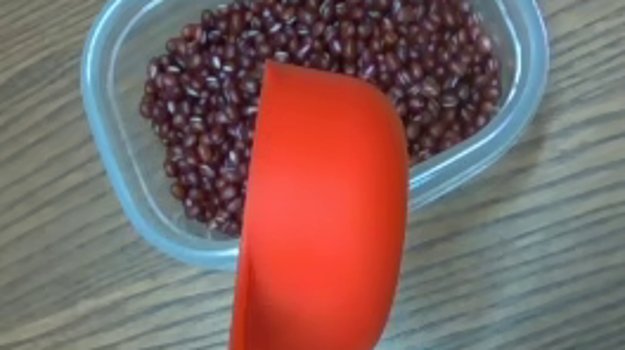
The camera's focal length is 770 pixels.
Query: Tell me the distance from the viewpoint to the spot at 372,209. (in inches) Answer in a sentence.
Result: The spot at 372,209 sits 5.0 inches from the camera.
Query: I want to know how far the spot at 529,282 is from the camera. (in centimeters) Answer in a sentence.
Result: The camera is separated from the spot at 529,282 by 31.7 centimeters.
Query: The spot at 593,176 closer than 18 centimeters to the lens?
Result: no
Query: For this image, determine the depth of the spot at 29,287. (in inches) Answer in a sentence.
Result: The spot at 29,287 sits 14.1 inches from the camera.
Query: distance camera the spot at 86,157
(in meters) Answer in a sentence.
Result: Along the camera's viewing axis, the spot at 86,157 is 0.359 meters out.
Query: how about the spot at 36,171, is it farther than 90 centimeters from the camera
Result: no
